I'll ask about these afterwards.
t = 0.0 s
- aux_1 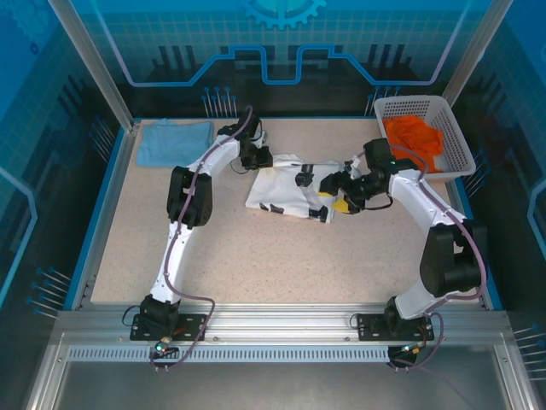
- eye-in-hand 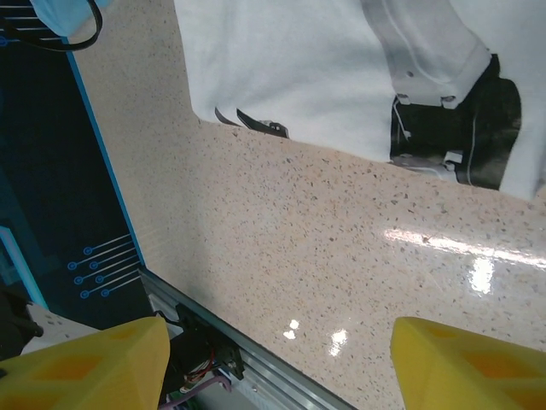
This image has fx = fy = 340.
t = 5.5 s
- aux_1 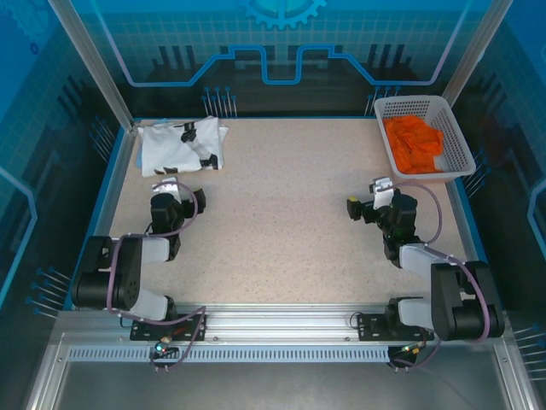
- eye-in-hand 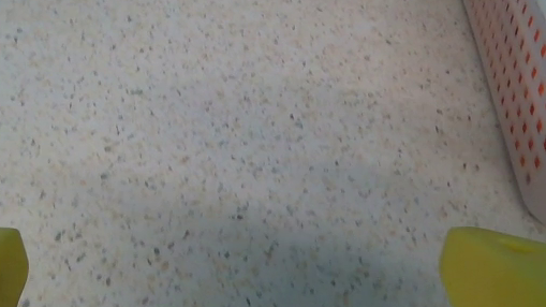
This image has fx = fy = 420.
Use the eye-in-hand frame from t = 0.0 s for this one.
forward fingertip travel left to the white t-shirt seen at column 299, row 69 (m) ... 0.176
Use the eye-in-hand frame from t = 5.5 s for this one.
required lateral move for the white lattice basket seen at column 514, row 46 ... right
